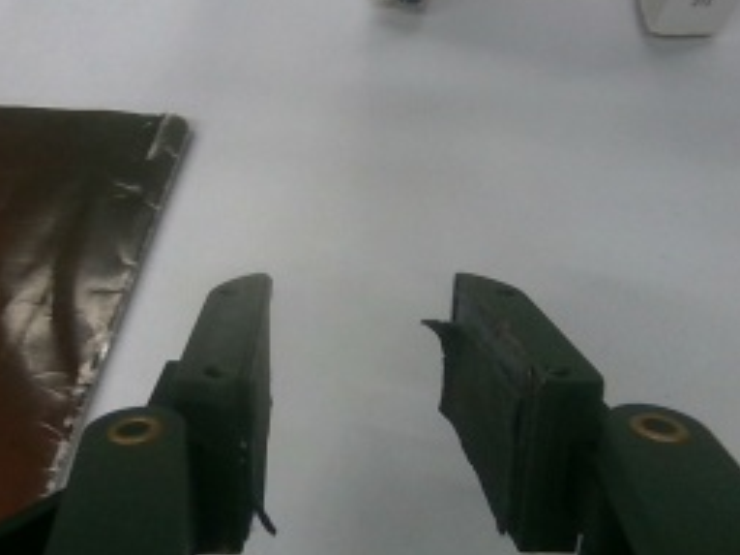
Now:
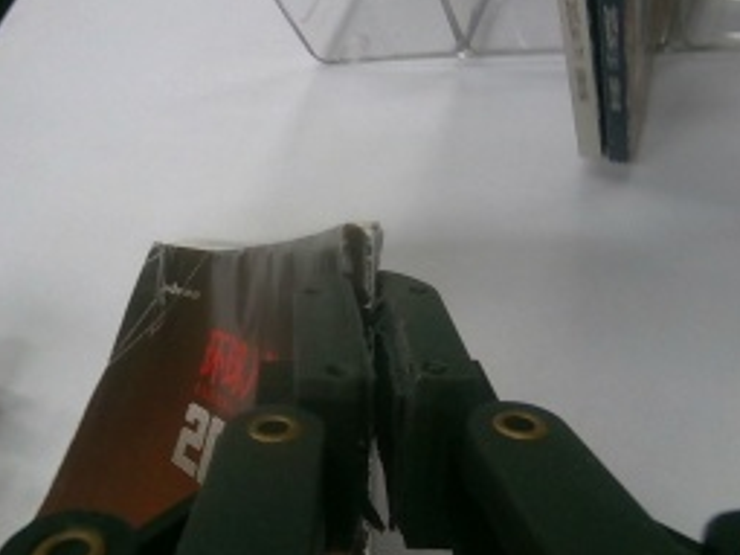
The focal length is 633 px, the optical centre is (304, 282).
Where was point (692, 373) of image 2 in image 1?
[486, 230]
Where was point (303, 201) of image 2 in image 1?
[35, 58]
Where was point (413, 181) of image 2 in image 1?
[175, 33]
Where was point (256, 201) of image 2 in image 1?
out of view
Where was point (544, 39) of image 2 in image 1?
out of view
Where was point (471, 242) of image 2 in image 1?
[242, 99]
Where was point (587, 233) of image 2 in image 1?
[375, 87]
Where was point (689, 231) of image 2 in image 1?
[482, 82]
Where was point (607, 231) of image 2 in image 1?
[397, 83]
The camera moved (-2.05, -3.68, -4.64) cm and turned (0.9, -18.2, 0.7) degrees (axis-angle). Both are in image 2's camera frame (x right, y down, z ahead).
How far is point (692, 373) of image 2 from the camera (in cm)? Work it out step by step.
Same point in image 1: (486, 230)
Lens distortion: small
Without the rotation = (486, 230) rotated by (-0.9, 18.2, -0.7) degrees = (734, 229)
Shift in y = 229 - 373 = -144 px
Pixels from centre = 229 - 282 = -53 px
Depth = (focal length × move down - pixels from centre × move ahead) / shift = (633 × (-3.68) - (-53) × (-4.64)) / (-144) = (-2329.44 - 245.92) / (-144) = -2575.36 / (-144) = 17.9 cm
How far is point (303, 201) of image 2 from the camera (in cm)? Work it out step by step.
Same point in image 1: (35, 58)
Lens distortion: small
Without the rotation = (35, 58) rotated by (-0.9, 18.2, -0.7) degrees = (249, 88)
Shift in y = 88 - 201 = -113 px
Pixels from centre = 88 - 282 = -194 px
Depth = (focal length × move down - pixels from centre × move ahead) / shift = (633 × (-3.68) - (-194) × (-4.64)) / (-113) = (-2329.44 - 900.16) / (-113) = -3229.6 / (-113) = 28.6 cm
